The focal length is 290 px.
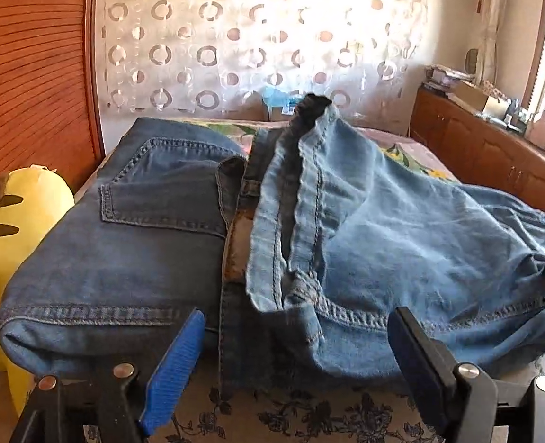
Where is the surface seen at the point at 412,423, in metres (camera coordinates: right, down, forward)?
(0.087, 0.127, 0.136)

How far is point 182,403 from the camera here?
0.469 ft

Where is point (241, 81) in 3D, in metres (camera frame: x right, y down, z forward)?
(-0.221, -0.933, 1.784)

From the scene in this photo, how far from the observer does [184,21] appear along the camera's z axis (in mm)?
1468

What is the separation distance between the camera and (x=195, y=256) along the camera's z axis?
172mm

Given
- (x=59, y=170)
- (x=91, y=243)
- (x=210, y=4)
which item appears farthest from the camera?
(x=210, y=4)

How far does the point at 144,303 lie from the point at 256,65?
1.928m

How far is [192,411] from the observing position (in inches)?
5.51

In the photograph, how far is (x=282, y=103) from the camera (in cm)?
180.2

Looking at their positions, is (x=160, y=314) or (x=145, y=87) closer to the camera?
(x=160, y=314)

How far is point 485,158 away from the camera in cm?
137.0

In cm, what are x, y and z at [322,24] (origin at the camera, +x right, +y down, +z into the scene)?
(30.4, -131.7, 159.5)

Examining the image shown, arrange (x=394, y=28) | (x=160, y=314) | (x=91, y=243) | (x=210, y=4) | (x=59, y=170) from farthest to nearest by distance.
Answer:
(x=394, y=28) > (x=210, y=4) > (x=59, y=170) > (x=91, y=243) > (x=160, y=314)

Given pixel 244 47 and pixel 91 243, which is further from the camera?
pixel 244 47

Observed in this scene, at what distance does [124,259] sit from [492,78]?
7.688 ft

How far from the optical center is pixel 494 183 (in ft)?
4.336

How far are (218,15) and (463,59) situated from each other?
1.882 m

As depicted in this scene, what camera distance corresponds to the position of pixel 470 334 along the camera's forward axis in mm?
151

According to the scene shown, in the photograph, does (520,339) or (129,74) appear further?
(129,74)

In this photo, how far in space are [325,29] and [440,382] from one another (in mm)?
2070

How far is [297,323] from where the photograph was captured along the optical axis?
11.6 centimetres

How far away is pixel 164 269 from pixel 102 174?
0.554 ft

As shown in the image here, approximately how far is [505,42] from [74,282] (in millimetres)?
2469
